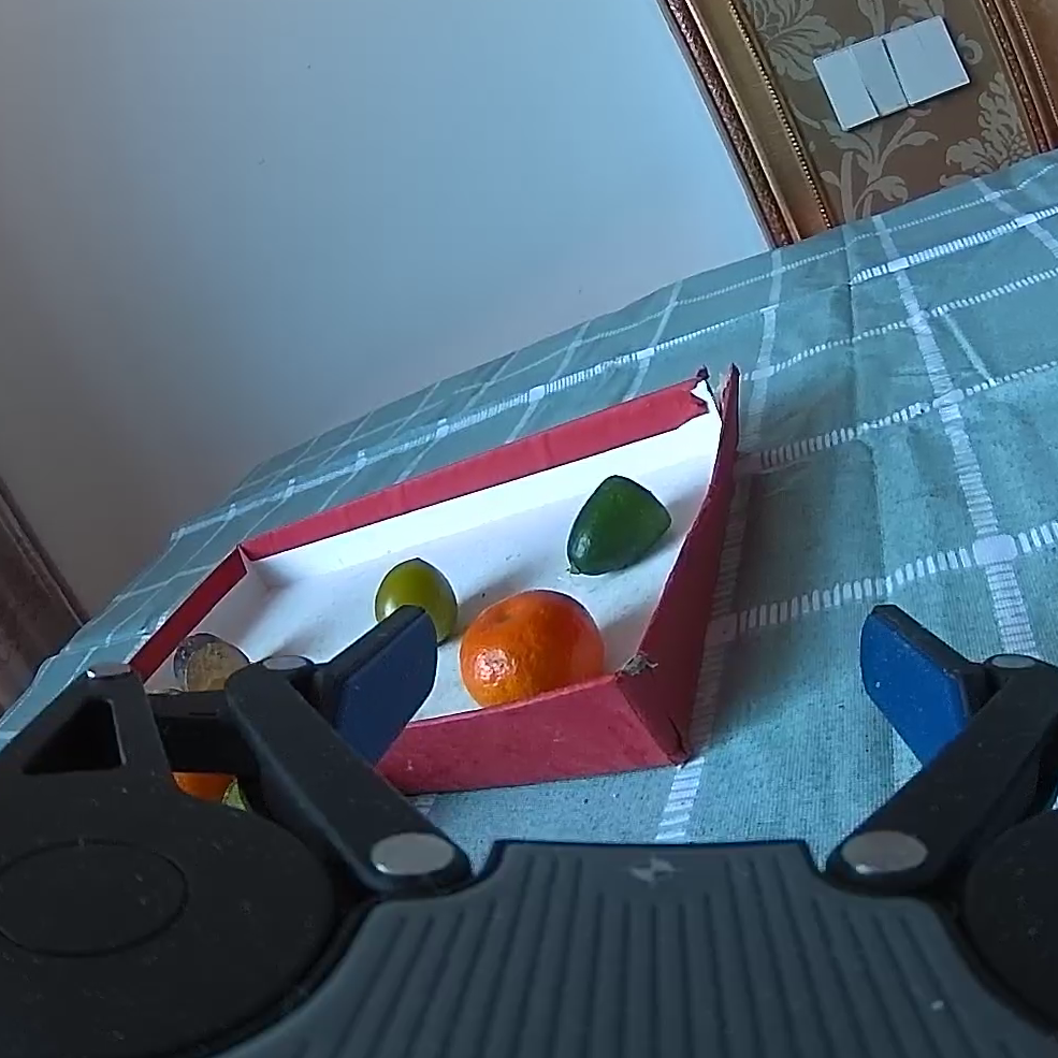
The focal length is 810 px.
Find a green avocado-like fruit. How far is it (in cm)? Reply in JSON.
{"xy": [619, 526], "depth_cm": 29.4}
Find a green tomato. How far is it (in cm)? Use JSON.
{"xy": [410, 584], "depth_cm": 29.8}
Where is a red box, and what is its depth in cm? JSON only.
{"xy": [494, 517], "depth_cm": 39.3}
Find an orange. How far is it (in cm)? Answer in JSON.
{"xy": [530, 642], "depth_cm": 22.7}
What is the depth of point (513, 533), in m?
0.371
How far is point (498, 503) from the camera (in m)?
0.392
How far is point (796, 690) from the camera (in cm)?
20.4
